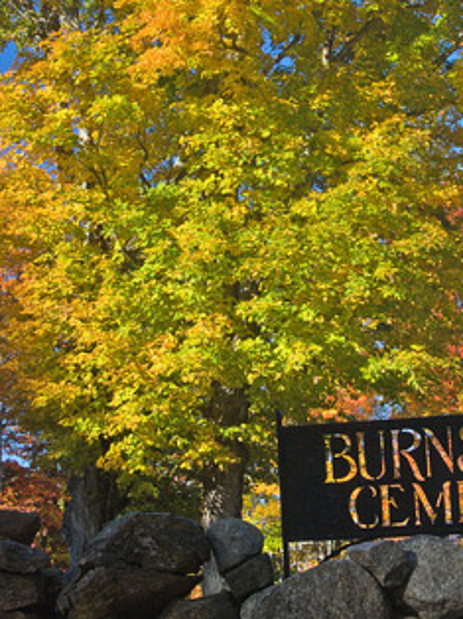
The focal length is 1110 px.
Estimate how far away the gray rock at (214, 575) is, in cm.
896.1
